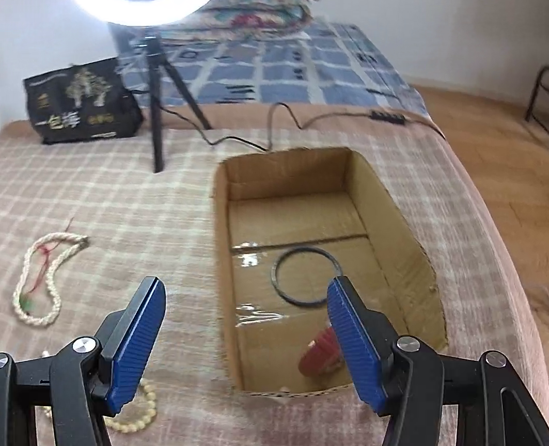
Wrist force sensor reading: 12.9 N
> For this image, determine the depth of the surface at (x=300, y=209). Give it in millimetres. No need to be exact. Use a full sentence.
The surface at (x=300, y=209) lies at roughly 378 millimeters from the camera.
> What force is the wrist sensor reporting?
The wrist sensor is reporting a force of 12.9 N.
> Measured from the camera, is the surface at (x=14, y=396) farther than the black tripod at (x=154, y=103)? Return a boolean.
false
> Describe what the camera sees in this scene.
An open cardboard box holding a dark ring and a red object sits on a checked cloth, with pale beaded strands lying to its left. Behind it are a black bag, a black tripod under a bright light, and a cable, with a blue patterned fabric further back. Two gripper fingers with blue pads reach in from the bottom of the view.
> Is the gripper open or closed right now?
The gripper is open.
> The open cardboard box at (x=397, y=220) is how far from the camera, in millimetres? No need to be exact. Use a full sentence.
From the lens, the open cardboard box at (x=397, y=220) is about 296 millimeters away.
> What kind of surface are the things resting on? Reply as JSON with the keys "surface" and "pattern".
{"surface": "cloth-covered surface", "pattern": "checked"}
